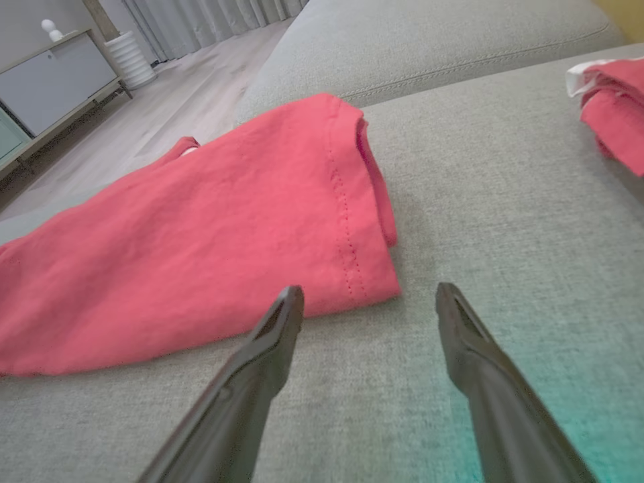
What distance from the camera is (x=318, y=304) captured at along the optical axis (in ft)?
0.408

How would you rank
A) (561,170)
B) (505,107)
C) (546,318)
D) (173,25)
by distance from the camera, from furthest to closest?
(173,25)
(505,107)
(561,170)
(546,318)

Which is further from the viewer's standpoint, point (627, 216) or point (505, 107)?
point (505, 107)

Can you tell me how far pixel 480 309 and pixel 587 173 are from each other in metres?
0.091

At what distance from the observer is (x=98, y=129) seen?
7.726 feet

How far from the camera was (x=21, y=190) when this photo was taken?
1984 mm

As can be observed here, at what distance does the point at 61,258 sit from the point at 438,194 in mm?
184

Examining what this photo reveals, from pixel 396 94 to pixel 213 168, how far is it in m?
0.348

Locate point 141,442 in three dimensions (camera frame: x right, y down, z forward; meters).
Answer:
(-0.067, 0.074, 0.123)

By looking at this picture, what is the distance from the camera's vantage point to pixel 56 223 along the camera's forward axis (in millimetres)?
180

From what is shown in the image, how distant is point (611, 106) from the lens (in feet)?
0.421

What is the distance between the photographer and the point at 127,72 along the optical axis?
2855 millimetres

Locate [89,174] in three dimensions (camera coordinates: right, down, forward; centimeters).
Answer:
(-110.9, -31.6, 174.2)

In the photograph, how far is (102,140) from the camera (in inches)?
83.74

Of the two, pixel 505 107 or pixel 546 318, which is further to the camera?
pixel 505 107

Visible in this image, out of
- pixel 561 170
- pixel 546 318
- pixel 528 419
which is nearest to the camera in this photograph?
pixel 528 419

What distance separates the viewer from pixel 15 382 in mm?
174

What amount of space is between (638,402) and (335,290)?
0.097 metres

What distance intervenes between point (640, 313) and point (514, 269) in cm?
4.1

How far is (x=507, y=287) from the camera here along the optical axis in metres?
0.113

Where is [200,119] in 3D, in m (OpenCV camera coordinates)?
(-0.595, -0.604, 1.779)

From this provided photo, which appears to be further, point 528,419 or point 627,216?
point 627,216

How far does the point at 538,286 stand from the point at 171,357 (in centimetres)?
15.0
